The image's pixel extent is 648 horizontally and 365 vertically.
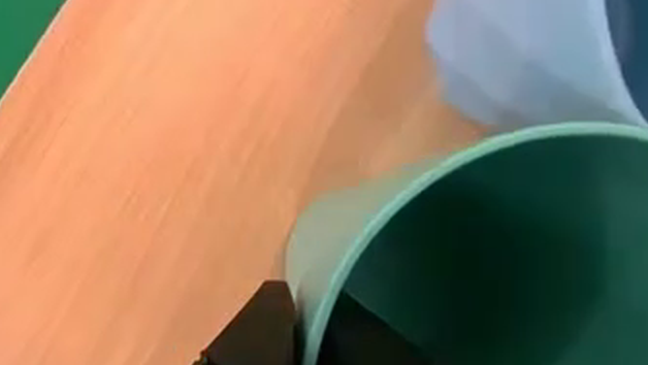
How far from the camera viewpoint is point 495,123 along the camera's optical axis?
20.3cm

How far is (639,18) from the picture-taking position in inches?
8.87

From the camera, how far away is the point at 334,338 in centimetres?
8.3

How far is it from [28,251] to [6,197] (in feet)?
0.063

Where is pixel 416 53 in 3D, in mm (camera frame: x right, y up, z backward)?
(30, 44, -220)

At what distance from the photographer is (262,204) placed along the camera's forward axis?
0.698 ft

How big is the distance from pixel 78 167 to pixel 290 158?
70mm

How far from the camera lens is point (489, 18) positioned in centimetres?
18.1

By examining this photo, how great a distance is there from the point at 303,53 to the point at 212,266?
7.8 centimetres

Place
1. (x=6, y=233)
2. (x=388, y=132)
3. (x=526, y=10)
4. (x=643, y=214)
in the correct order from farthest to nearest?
(x=388, y=132)
(x=6, y=233)
(x=526, y=10)
(x=643, y=214)

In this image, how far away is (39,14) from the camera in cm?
23.0

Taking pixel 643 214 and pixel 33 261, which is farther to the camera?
pixel 33 261

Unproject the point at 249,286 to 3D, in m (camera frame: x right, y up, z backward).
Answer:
(-0.026, -0.036, -0.215)

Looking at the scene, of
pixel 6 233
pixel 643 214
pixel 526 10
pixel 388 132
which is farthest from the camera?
pixel 388 132

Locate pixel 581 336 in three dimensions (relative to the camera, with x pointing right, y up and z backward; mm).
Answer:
(52, -31, -134)

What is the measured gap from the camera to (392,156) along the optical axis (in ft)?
0.732

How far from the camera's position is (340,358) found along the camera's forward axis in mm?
79

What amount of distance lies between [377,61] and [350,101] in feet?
0.054

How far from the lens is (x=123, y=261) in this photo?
0.203 m

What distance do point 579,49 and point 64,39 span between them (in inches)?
5.70

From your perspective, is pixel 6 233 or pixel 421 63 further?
pixel 421 63

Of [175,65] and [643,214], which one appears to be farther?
[175,65]

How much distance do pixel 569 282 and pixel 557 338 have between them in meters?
0.013
